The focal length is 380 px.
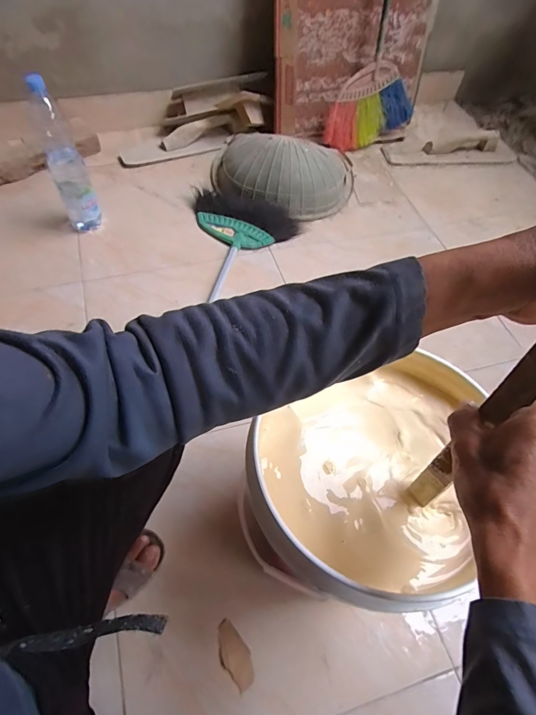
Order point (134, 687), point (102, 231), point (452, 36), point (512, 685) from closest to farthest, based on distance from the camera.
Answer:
point (512, 685) → point (134, 687) → point (102, 231) → point (452, 36)

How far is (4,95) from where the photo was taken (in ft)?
4.089

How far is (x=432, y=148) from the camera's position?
1.410 meters

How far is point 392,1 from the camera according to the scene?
133.6cm

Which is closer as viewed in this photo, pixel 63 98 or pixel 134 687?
pixel 134 687

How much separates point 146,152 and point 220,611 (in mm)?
1393

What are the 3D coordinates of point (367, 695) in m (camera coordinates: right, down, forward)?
(0.150, 0.509, 0.514)

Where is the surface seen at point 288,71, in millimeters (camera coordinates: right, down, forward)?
(64, -880, 1335)

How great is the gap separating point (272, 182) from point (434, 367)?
822mm

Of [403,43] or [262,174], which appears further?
[403,43]

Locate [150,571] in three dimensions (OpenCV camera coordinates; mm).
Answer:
(-192, 354, 578)

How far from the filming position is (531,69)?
171.5cm

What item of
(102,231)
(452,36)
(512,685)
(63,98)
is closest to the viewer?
(512,685)

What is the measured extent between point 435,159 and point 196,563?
4.744ft

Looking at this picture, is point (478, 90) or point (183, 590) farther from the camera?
point (478, 90)

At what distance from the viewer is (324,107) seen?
1.392 meters

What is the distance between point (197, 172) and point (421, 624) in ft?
4.248

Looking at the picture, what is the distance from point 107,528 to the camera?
0.387 metres

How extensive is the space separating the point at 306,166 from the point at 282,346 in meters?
1.027

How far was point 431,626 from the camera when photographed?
22.08 inches

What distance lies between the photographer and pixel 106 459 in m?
0.237

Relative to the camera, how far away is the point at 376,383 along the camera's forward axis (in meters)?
0.503

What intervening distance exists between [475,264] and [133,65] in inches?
62.59
